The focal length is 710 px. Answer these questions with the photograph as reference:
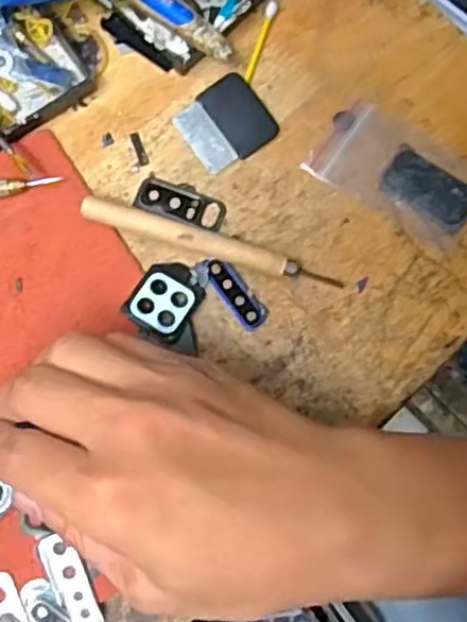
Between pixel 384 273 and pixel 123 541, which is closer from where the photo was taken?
pixel 123 541

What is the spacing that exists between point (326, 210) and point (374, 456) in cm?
13.3

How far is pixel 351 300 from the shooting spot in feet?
1.113

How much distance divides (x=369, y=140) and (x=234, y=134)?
6.7 cm

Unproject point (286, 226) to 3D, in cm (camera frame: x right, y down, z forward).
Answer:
(2.5, -4.1, 34.4)

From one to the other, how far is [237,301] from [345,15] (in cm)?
16.1

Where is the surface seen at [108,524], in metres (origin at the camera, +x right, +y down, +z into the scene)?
(-0.041, 0.069, 0.231)

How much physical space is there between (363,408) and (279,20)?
0.199 meters

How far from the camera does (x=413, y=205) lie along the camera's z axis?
1.139 feet

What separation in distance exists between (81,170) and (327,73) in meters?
0.134

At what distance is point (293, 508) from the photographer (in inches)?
9.46

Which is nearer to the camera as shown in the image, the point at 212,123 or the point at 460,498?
the point at 460,498

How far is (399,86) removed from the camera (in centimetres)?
35.9

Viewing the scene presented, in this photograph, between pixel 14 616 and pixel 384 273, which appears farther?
pixel 384 273

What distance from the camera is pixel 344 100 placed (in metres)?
0.356

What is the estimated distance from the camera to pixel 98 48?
0.353 meters

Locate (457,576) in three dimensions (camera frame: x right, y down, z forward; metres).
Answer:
(0.076, 0.090, 0.252)

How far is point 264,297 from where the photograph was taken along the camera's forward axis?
13.26 inches

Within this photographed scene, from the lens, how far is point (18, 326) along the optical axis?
322 mm

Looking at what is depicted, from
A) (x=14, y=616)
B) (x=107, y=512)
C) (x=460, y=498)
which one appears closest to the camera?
(x=107, y=512)

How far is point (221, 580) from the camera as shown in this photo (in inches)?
9.35

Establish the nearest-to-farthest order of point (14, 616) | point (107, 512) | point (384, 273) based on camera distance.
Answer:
point (107, 512), point (14, 616), point (384, 273)

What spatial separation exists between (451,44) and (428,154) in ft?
0.207
